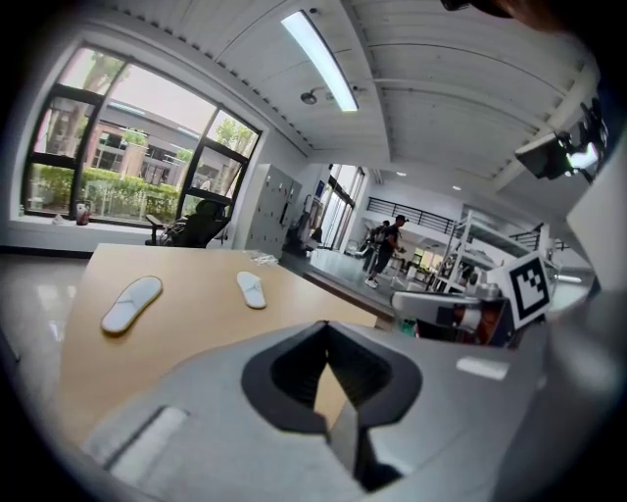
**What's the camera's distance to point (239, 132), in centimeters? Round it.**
196 cm

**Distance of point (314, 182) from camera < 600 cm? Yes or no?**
Yes

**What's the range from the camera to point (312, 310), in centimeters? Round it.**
57 cm

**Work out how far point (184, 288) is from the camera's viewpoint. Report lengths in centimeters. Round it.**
38 cm

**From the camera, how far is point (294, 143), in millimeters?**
2606 mm

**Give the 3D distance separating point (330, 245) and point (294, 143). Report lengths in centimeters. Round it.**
340 cm

